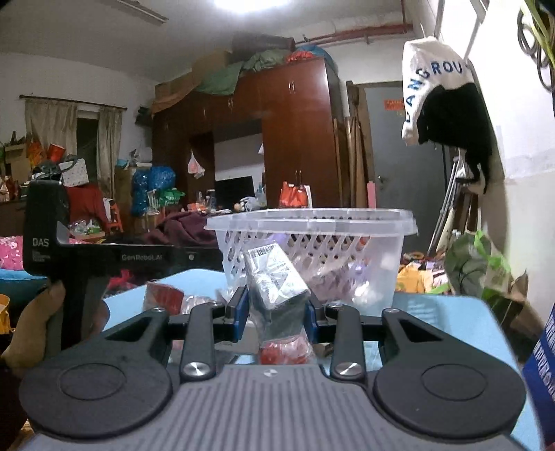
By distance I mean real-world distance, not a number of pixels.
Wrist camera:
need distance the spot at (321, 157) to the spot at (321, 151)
Around 0.2 feet, point to point.
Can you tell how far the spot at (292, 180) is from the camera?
8.5 feet, roughly.
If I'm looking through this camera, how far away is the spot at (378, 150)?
The spot at (378, 150) sits about 8.0 feet away.
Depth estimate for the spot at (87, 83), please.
Its depth is about 8.8 feet.
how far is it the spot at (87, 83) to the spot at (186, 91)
About 5.7 feet.
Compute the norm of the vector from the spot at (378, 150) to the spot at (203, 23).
8.8 feet
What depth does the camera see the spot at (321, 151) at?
I'd say 7.9 feet.
